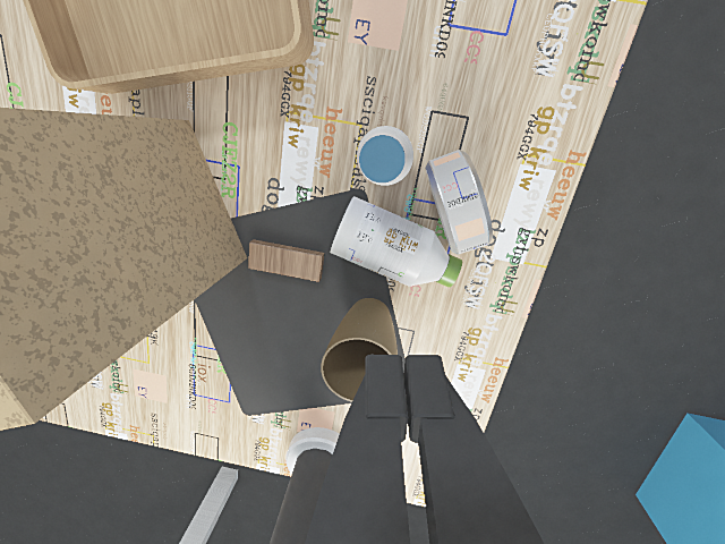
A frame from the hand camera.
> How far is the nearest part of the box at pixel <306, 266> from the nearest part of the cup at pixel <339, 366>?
About 4.4 cm.
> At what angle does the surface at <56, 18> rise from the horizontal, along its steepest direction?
About 90 degrees.
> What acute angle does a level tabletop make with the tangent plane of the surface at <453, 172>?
About 46 degrees.
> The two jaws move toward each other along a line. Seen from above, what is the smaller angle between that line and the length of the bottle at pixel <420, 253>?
About 23 degrees.
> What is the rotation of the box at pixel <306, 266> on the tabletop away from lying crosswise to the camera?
About 9 degrees.
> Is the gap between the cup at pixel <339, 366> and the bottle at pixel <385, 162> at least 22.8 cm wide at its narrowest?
Nope.
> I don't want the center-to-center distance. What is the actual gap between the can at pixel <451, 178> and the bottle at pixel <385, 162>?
About 1.3 cm.
